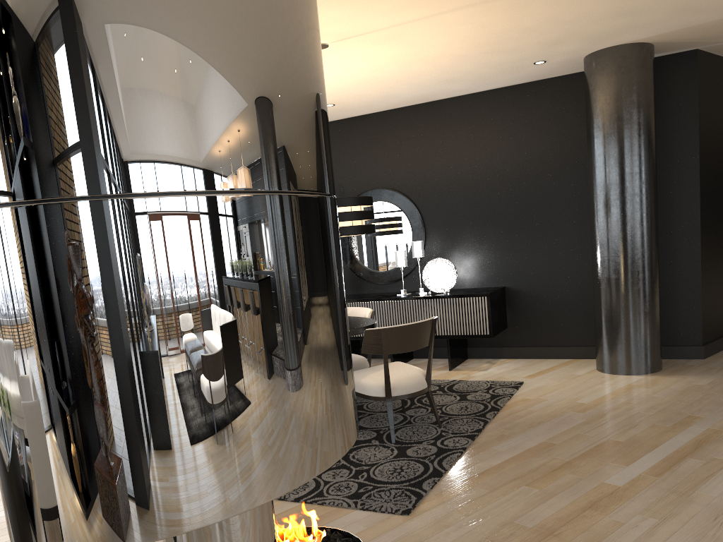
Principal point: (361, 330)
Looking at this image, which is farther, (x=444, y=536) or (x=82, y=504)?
(x=444, y=536)

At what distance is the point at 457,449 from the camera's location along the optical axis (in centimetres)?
394

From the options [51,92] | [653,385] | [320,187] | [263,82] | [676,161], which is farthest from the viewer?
[676,161]

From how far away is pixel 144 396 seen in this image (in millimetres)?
1056

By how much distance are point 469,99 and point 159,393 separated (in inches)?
235

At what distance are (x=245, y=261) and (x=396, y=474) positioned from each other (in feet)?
8.80

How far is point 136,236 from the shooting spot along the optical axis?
1.03m

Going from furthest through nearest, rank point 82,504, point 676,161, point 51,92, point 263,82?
point 676,161, point 263,82, point 82,504, point 51,92

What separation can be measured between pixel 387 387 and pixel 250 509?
3023mm

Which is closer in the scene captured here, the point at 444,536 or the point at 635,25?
the point at 444,536

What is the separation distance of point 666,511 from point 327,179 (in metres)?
2.42

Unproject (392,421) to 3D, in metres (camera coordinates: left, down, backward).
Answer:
(-0.21, 0.61, -4.19)

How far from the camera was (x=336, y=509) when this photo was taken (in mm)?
3260

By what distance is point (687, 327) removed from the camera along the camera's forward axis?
5.77 metres

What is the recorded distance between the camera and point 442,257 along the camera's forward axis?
22.0 ft

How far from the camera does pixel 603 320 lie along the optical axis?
5.50 meters

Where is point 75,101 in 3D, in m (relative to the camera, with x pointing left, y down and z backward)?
(0.45, -0.36, -0.97)

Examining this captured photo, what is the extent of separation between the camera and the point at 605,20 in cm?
436

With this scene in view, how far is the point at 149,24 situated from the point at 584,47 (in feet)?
16.0

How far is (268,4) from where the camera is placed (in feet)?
3.92

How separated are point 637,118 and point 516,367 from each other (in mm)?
2458

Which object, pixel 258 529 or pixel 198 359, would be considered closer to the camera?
pixel 198 359

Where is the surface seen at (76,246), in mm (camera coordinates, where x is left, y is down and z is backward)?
(456, -135, -998)
